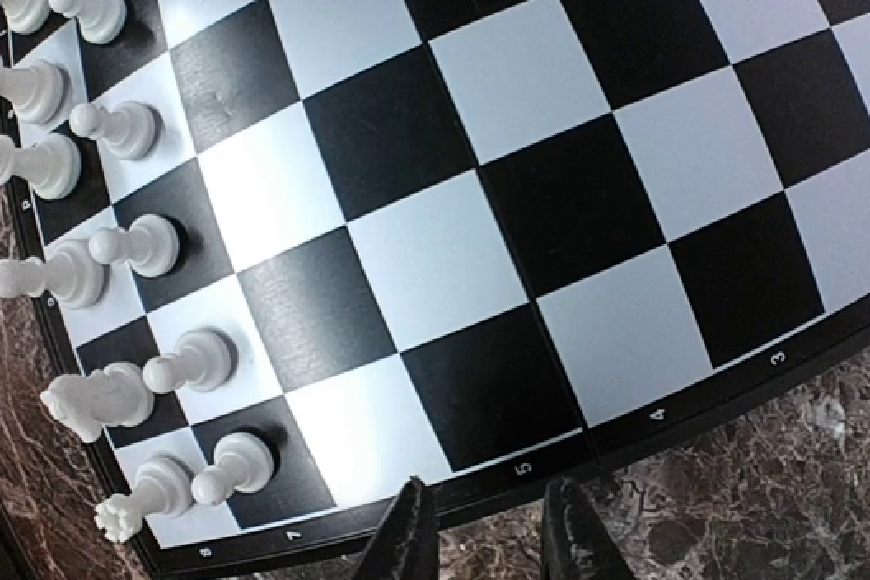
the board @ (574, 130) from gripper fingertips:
8 centimeters
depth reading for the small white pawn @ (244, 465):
12 centimeters
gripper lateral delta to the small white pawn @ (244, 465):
6 centimeters to the left
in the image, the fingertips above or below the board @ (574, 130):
below
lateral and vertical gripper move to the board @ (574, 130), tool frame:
2 centimeters to the right / 5 centimeters up
